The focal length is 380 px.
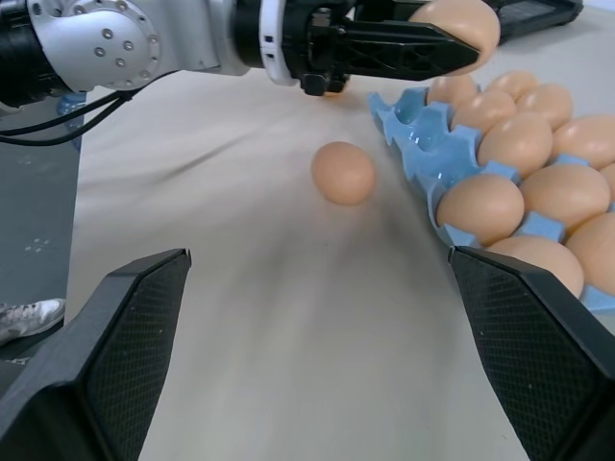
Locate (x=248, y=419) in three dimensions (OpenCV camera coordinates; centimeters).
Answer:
(-2.4, 8.4, 16.7)

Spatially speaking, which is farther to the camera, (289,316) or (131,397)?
(289,316)

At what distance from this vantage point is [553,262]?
161mm

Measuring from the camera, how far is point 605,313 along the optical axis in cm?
19.0

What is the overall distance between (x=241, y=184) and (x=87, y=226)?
0.117 meters

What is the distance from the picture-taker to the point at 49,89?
8.45 inches

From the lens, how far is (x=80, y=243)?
263mm

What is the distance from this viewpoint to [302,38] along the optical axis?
0.662 ft

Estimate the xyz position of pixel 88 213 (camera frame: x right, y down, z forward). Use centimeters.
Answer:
(-16.3, -1.3, 28.9)

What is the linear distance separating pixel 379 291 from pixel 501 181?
8.8 cm

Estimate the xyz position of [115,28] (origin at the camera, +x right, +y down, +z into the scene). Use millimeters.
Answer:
(-97, -106, 196)

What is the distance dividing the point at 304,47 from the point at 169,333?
0.567 feet

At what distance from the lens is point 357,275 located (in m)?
0.224

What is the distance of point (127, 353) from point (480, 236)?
180 mm

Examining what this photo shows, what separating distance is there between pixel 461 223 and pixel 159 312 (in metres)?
0.166

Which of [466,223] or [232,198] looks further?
[232,198]

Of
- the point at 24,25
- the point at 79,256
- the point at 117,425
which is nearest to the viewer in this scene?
the point at 117,425

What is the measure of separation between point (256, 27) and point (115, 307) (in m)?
0.188

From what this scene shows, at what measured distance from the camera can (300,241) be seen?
0.249m

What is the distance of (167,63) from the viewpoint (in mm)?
222

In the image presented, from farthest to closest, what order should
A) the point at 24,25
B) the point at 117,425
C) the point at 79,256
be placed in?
the point at 79,256
the point at 24,25
the point at 117,425

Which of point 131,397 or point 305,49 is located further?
point 305,49

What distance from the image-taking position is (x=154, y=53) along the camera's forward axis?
0.694ft
